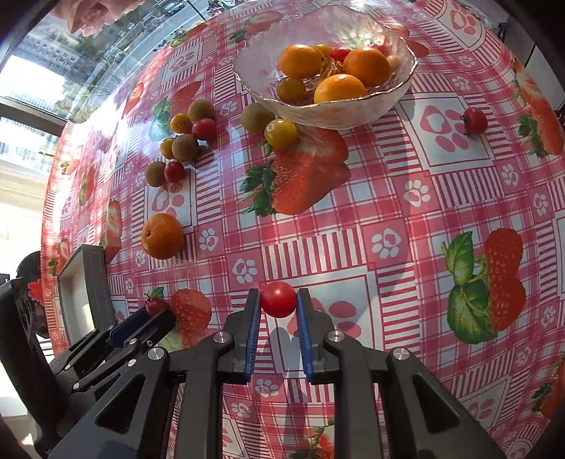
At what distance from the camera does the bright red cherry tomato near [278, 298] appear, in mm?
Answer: 110 millimeters
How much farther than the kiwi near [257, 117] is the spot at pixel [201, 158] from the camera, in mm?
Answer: 39 millimeters
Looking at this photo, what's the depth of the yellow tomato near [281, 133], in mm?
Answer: 138 millimeters
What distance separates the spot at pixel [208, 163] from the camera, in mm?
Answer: 177 millimeters
